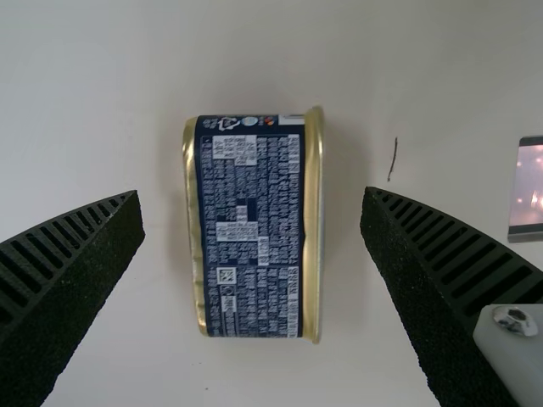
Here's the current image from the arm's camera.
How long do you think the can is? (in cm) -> about 8.9 centimetres
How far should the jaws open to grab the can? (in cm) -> about 5.0 centimetres
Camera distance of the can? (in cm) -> about 12.1 centimetres
